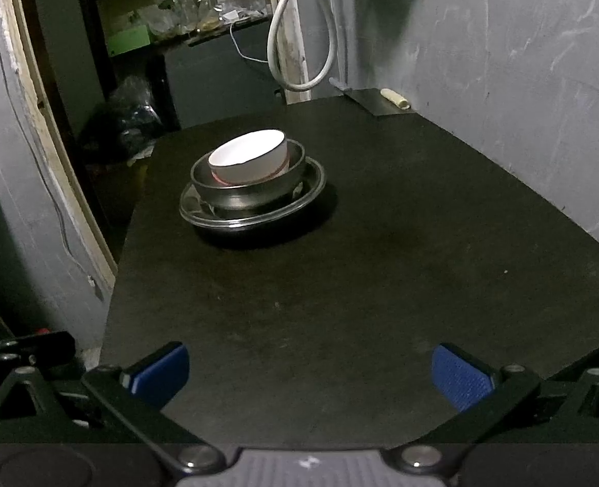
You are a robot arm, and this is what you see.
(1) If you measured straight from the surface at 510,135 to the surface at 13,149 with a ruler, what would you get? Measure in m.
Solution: About 1.155 m
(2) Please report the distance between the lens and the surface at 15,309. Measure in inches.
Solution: About 41.7 in
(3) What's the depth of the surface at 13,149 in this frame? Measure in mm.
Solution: About 827 mm
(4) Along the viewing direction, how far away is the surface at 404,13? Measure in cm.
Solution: About 55.3 cm
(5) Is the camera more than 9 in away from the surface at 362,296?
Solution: Yes
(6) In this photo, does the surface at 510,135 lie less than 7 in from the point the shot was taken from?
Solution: No
